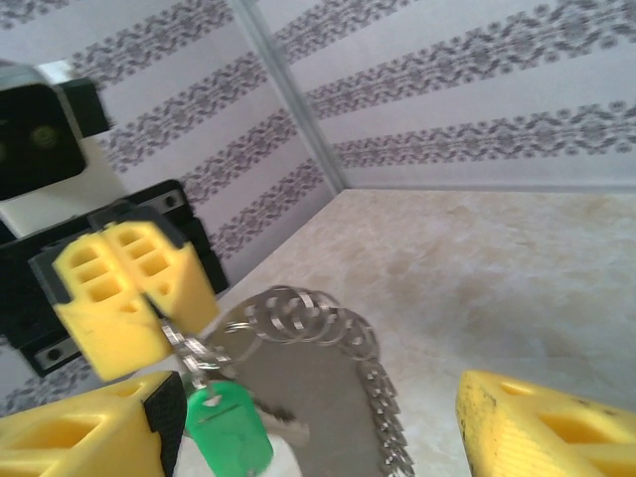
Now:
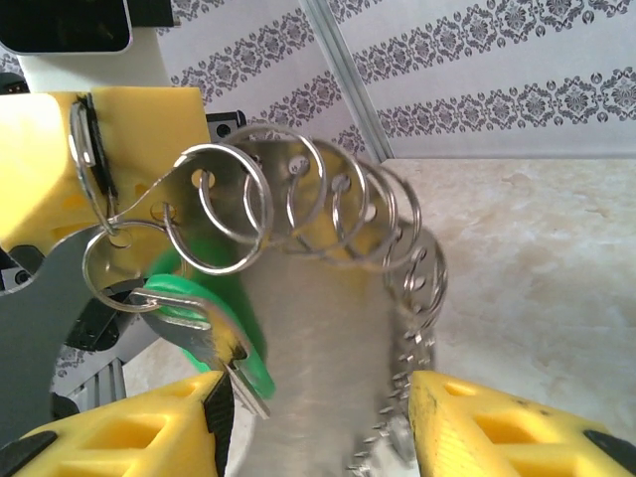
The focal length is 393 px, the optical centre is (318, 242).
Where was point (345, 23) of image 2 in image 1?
[295, 64]
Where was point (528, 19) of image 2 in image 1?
[456, 68]
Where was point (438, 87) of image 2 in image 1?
[385, 124]
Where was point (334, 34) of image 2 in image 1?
[286, 74]
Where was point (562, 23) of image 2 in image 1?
[486, 72]
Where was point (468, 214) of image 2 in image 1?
[416, 247]
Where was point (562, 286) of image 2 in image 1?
[495, 319]
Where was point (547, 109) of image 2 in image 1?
[481, 146]
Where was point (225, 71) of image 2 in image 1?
[180, 114]
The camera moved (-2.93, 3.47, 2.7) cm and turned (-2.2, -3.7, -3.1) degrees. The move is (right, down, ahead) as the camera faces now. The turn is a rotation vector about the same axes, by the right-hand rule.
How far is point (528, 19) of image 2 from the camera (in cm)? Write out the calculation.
Same point in image 1: (456, 68)
Lens distortion: small
Corrected for the turn = (456, 68) rotated by (2.2, 3.7, 3.1) degrees = (498, 54)
Parallax in y = 54 - 19 = 35 px
Pixels from centre = 54 - 242 = -188 px
Depth = (focal length * move down - pixels from centre * move ahead) / parallax = (393 * 3.47 - (-188) * 2.7) / 35 = (1363.71 - (-507.6)) / 35 = 1871.31 / 35 = 53.5 cm
